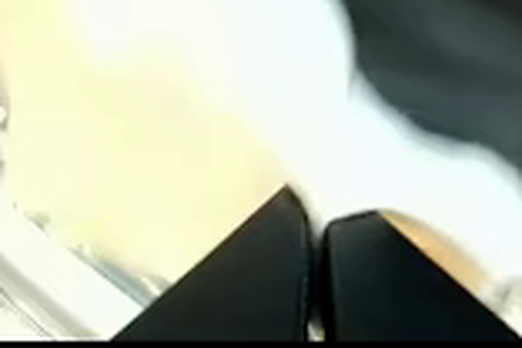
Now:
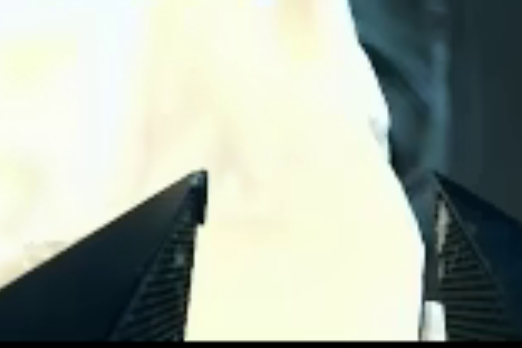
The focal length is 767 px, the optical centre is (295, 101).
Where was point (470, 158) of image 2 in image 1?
out of view
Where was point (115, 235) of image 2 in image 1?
on the gripper
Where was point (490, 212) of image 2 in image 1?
on the gripper
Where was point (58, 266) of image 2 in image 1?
on the gripper
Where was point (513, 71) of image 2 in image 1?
out of view
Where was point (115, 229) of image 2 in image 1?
on the gripper
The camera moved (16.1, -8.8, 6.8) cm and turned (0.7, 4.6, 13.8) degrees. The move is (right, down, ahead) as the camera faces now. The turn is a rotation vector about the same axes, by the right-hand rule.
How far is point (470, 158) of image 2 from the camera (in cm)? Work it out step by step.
In image 1: out of view, so can't triangulate
Depth ~ 30.5 cm
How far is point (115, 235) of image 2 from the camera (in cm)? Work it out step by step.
In image 1: it moves with the camera, so can't triangulate
Depth ~ 13.1 cm
